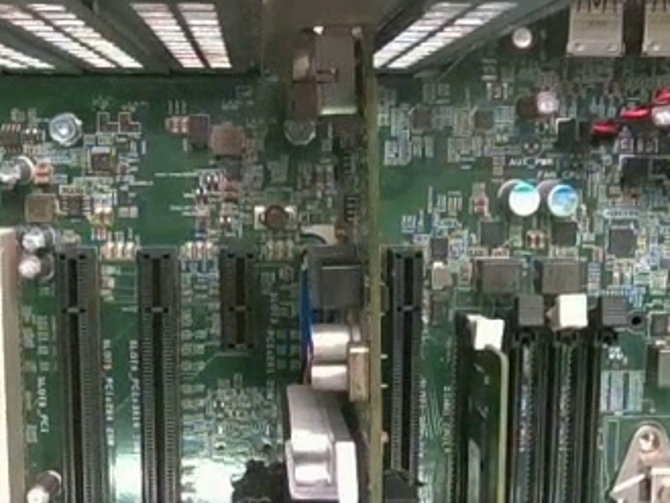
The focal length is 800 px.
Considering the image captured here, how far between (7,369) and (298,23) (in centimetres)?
11.8

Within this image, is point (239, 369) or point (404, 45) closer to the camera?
point (404, 45)

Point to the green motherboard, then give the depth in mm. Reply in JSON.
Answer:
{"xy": [180, 222], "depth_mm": 201}

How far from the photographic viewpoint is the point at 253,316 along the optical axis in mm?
198

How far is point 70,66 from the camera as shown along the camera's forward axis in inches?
6.98

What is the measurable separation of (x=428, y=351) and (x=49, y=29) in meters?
0.127

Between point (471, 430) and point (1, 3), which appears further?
point (471, 430)

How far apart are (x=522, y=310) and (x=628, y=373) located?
0.044 metres

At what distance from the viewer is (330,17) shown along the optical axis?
0.393ft

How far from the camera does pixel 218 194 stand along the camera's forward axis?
201mm

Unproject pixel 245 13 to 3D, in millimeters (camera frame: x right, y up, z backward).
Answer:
(-13, 34, -114)

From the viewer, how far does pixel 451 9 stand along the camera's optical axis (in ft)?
0.374

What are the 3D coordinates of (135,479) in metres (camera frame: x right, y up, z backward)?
(-0.052, -0.059, -0.207)

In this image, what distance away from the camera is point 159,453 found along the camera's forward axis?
20.6cm

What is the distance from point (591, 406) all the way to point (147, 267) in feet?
0.392

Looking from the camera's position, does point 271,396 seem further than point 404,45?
Yes

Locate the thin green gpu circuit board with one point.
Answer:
(373,406)

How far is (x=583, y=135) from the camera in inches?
7.62

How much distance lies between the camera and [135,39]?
13.8cm
